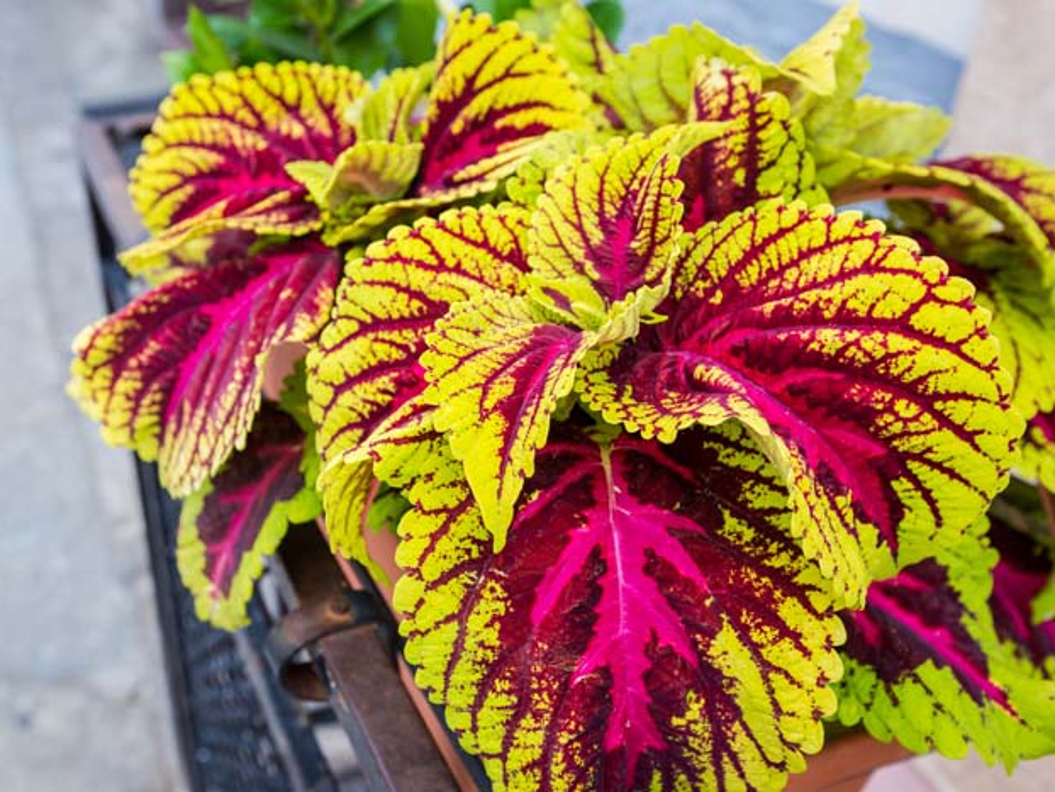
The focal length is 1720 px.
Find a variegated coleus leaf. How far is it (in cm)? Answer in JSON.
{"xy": [828, 380], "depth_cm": 50.4}
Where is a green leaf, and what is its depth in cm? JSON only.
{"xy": [898, 129], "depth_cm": 63.0}
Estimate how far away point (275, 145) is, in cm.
63.3
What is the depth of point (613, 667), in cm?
50.0
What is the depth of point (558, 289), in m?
0.518
